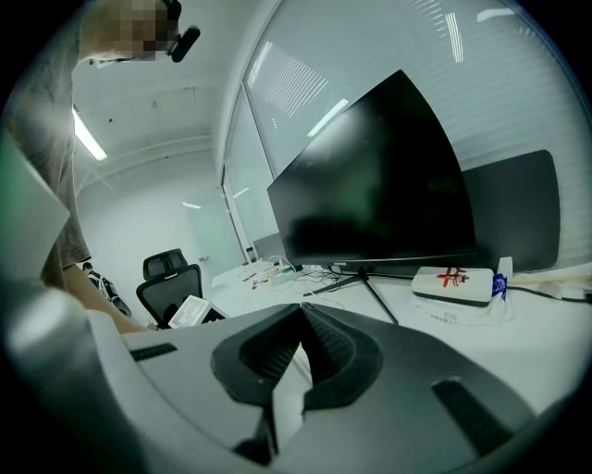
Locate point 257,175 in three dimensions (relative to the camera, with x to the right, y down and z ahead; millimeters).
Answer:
(-329, -484, 1043)

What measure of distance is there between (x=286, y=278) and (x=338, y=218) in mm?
473

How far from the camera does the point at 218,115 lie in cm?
158.5

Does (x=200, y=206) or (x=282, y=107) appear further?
(x=200, y=206)

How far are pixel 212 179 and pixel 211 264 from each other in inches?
71.36

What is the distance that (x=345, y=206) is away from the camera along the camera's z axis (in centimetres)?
32.5

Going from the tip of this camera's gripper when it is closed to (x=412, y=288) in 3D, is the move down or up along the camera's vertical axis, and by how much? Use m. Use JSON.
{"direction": "down", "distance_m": 0.059}

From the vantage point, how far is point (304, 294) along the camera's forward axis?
492 millimetres

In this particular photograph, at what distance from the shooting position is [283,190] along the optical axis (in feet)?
1.699

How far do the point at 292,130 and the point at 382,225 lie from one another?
0.631 meters

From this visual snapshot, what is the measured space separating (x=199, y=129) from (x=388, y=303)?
3889 mm

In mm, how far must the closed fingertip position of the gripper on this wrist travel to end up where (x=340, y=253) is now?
295

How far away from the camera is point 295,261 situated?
0.583 metres

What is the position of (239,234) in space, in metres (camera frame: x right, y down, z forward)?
(-1.178, -0.024, 2.636)

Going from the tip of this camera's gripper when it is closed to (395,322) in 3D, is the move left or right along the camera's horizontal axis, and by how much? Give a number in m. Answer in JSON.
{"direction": "right", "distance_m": 0.201}

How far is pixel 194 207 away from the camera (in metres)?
2.461

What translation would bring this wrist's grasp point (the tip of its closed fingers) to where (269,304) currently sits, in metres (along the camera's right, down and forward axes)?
(-0.108, 0.216, 0.407)

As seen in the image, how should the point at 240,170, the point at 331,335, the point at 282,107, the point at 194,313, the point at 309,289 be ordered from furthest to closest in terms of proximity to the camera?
1. the point at 240,170
2. the point at 282,107
3. the point at 309,289
4. the point at 194,313
5. the point at 331,335

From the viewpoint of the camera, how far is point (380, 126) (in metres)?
0.204

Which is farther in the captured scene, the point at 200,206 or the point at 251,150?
the point at 200,206

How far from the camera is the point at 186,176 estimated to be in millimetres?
2413

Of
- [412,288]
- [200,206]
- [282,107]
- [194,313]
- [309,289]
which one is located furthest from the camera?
[200,206]

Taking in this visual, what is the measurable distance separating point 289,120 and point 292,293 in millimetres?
816

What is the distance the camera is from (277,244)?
102.9 cm

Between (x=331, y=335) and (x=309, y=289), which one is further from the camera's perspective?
(x=309, y=289)

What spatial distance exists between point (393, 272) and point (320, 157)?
15.40 inches

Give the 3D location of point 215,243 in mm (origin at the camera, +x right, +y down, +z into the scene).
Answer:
(-1689, 143, 2576)
